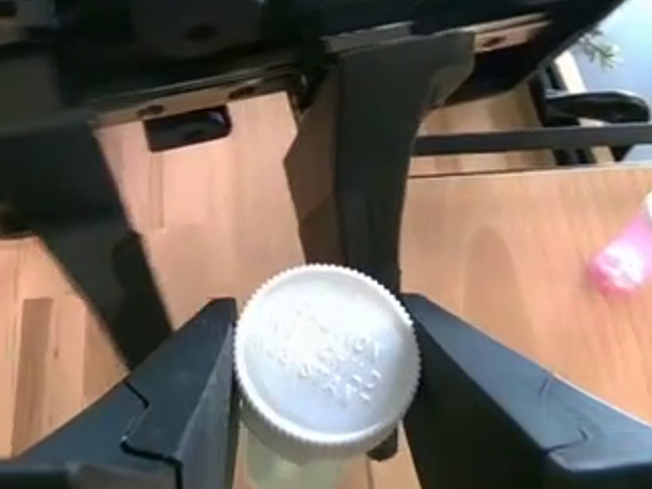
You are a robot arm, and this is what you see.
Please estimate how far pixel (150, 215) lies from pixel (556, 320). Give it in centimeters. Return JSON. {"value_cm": 29.6}
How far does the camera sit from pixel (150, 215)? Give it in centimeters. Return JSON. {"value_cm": 48.1}
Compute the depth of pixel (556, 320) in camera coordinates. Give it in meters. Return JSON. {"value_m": 0.311}
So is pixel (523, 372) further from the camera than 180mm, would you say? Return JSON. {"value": false}
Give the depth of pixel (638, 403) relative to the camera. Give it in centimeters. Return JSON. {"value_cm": 29.8}
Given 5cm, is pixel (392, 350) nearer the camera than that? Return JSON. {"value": false}
